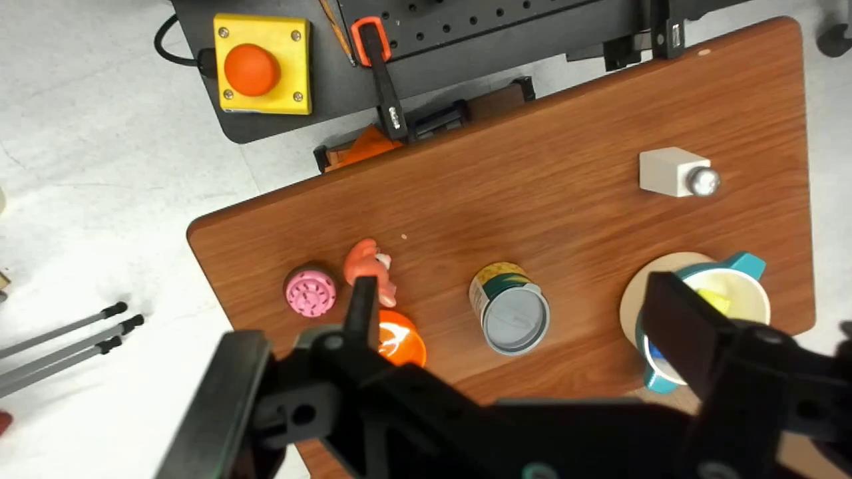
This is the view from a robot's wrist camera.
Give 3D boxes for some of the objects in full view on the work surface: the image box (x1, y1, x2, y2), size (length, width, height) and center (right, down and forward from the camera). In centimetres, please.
- white pepper grinder: [639, 147, 722, 198], [3.7, 3.5, 7.9], [22.2, -6.3, 44.2] cm
- tin can: [469, 262, 550, 356], [7.7, 6.4, 6.7], [8.0, 6.3, 47.7] cm

